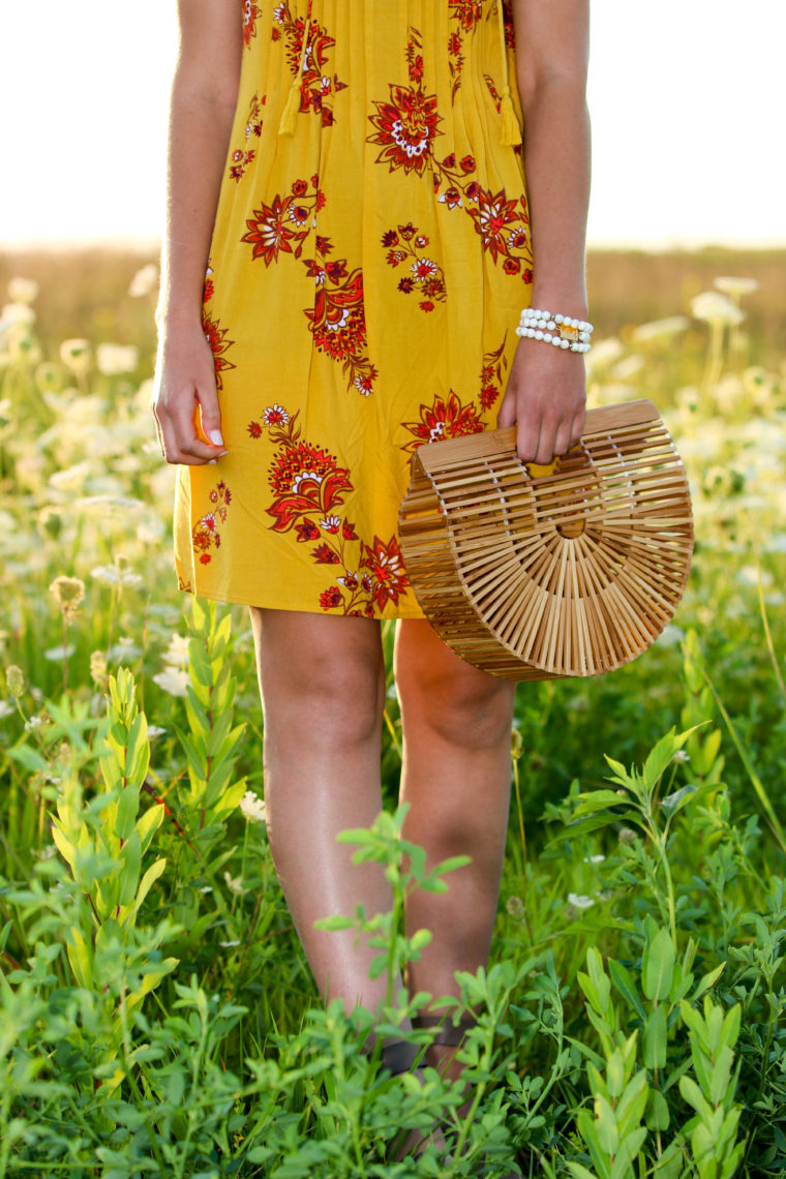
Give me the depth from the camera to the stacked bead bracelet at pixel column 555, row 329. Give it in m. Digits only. 2.042
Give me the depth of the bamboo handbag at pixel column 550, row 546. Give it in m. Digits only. 1.979
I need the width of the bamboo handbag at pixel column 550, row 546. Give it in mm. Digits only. 303
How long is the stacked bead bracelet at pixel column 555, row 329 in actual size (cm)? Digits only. 7.8
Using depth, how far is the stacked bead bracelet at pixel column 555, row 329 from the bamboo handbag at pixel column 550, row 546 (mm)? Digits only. 248
